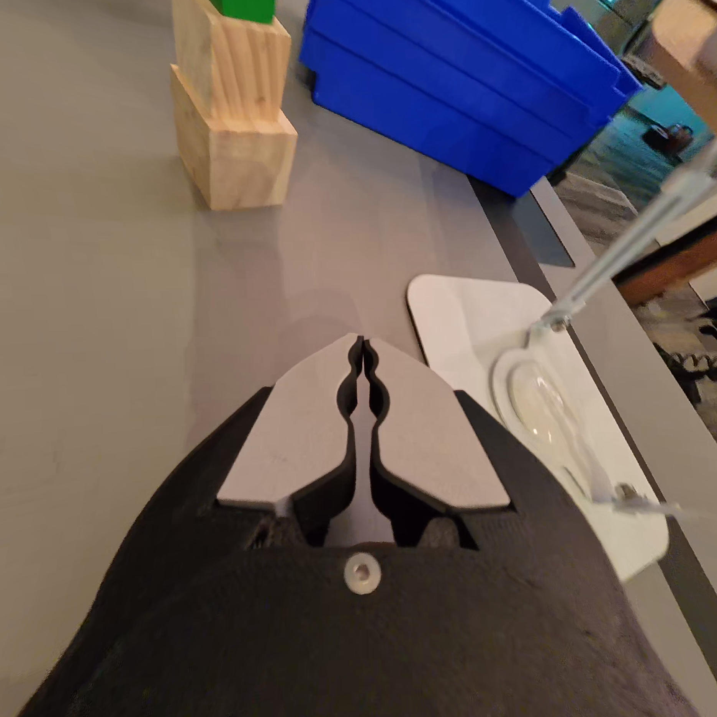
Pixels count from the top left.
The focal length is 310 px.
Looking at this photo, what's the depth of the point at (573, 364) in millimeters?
Somewhere near 262 millimetres.
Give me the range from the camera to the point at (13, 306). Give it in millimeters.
Depth: 133 millimetres.
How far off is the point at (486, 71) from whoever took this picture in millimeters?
I'd say 264 millimetres.
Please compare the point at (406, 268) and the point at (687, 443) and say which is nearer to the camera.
Pretty sure it's the point at (406, 268).
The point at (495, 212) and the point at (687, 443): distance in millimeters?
It comes to 293 millimetres.
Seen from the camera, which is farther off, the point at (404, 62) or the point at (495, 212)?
It would be the point at (495, 212).
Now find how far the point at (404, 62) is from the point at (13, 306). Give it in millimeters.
Roughly 322 millimetres.
